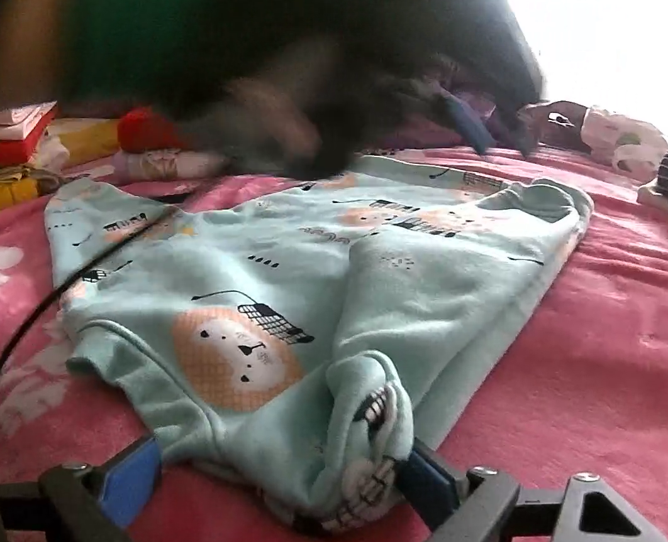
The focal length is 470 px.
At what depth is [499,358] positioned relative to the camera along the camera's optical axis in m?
0.201

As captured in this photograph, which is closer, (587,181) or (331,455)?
(331,455)

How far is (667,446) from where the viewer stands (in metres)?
0.145

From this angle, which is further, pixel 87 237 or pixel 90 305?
pixel 87 237

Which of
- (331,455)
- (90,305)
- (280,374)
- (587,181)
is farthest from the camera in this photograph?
(587,181)

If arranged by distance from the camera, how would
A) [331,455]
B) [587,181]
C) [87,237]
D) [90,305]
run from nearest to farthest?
[331,455] → [90,305] → [87,237] → [587,181]

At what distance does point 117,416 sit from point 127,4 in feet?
0.515

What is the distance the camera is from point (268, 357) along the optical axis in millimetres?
193

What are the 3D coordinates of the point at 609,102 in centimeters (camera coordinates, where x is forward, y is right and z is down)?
(280.8, 200.5, -127.3)

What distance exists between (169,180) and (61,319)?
0.370 meters

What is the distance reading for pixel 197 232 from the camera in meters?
0.338

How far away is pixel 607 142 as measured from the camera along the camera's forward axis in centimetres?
73.1

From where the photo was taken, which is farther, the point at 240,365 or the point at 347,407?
the point at 240,365

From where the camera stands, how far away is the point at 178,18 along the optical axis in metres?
0.139

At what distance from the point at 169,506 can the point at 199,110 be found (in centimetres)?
13.7

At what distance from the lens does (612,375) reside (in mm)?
187

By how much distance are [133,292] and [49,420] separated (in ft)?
0.350

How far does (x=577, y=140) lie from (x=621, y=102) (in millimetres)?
2645

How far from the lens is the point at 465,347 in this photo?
0.188 metres

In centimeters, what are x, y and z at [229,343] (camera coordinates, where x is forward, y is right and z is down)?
(19.6, -4.5, 3.1)

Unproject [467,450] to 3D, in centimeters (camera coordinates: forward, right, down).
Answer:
(15.8, 5.1, 6.4)

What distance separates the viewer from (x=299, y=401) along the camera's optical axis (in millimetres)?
157

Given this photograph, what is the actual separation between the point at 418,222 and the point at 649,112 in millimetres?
3477
